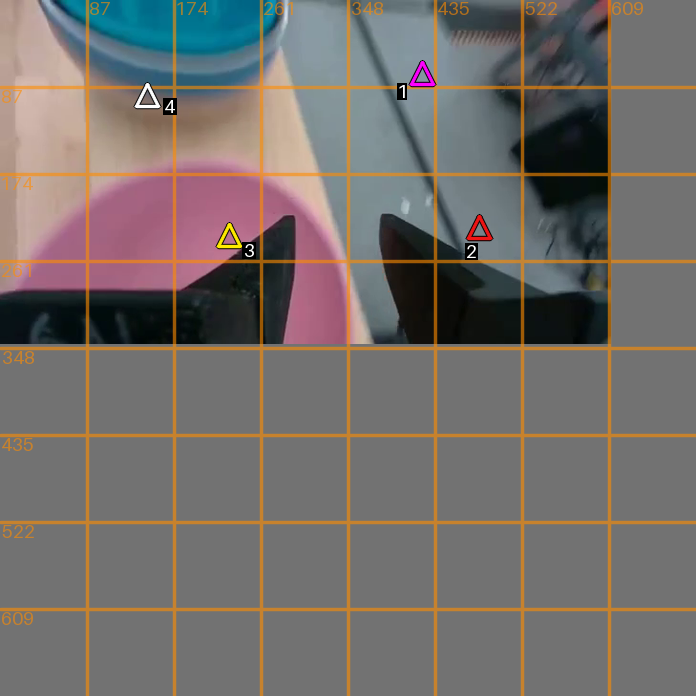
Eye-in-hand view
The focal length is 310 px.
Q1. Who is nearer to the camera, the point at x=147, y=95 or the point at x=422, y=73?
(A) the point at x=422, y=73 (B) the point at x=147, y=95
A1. B

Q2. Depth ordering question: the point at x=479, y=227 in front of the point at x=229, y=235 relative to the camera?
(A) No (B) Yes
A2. A

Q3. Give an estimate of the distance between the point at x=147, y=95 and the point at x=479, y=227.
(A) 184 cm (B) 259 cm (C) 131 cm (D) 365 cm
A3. A

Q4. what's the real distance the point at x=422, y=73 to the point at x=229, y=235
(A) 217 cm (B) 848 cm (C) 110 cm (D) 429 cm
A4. A

